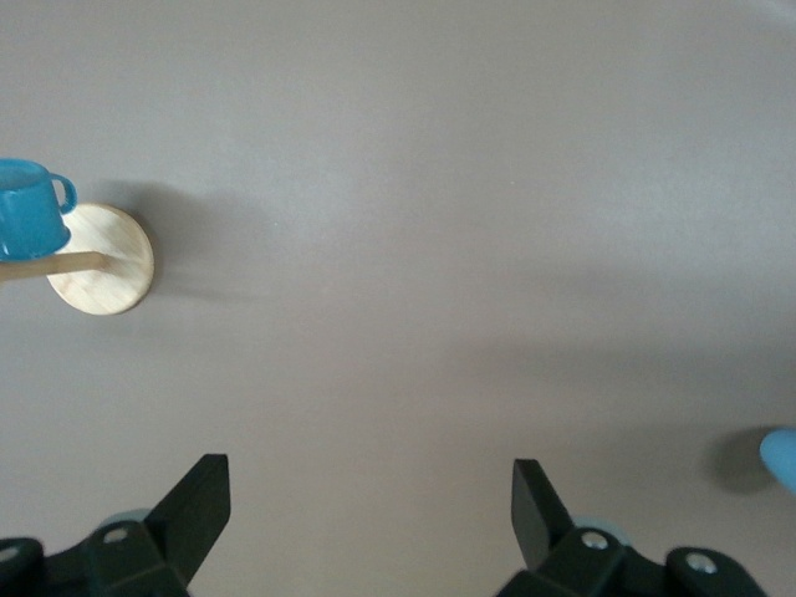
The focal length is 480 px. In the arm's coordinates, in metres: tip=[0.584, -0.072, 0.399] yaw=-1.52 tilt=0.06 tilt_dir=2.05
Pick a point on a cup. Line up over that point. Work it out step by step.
Cup: at (34, 233)
Spot straight below the gripper: (410, 319)
Gap right in the image ≈ -0.333 m
Gap up in the image ≈ 0.101 m
Image right, in the arm's axes = (cos(yaw), sin(yaw)) = (cos(-1.52), sin(-1.52)) = (0.051, -0.999)
Image up, in the arm's axes = (-sin(yaw), cos(yaw)) = (0.999, 0.051)
Move = gap right × image right + gap up × image up = -0.333 × (0.051, -0.999) + 0.101 × (0.999, 0.051) = (0.084, 0.338) m
Goal = tip + move = (0.584, -0.072) + (0.084, 0.338) = (0.668, 0.266) m
Distance to move = √(0.084² + 0.338²) = 0.348 m
Lined up already (within 0.02 m)? 0.348 ≥ 0.02, so no
